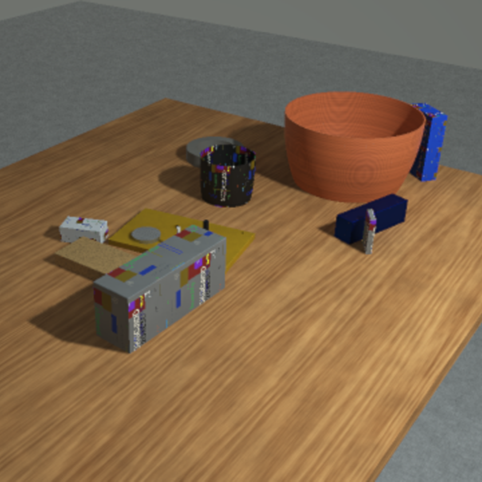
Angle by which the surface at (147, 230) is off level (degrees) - 7 deg
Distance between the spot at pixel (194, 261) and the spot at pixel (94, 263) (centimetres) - 18.1 cm
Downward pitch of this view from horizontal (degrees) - 29 deg
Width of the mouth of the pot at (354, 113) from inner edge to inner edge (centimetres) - 24.0 cm
